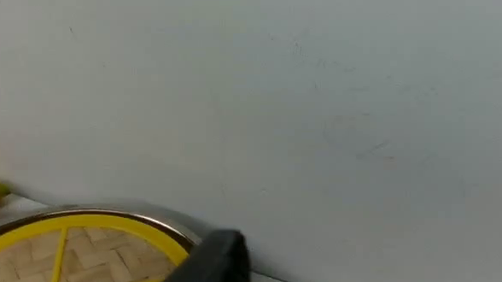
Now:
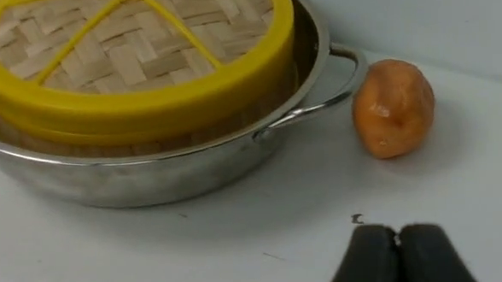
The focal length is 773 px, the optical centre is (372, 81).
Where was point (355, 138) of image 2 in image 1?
out of view
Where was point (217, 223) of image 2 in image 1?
out of view
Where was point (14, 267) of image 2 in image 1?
out of view
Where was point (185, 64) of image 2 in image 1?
out of view
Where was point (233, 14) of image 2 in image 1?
out of view
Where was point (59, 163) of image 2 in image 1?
out of view
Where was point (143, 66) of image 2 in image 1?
out of view
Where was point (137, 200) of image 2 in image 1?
out of view
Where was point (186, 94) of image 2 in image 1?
out of view
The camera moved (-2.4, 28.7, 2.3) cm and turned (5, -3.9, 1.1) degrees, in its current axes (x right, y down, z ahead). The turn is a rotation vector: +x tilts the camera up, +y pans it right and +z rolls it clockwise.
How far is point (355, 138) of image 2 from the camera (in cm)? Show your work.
Match in image 1: out of view, so can't triangulate
Depth by eye ≈ 59.6 cm
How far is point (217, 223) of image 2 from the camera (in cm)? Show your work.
Match in image 1: out of view, so can't triangulate
Depth by eye ≈ 51.6 cm
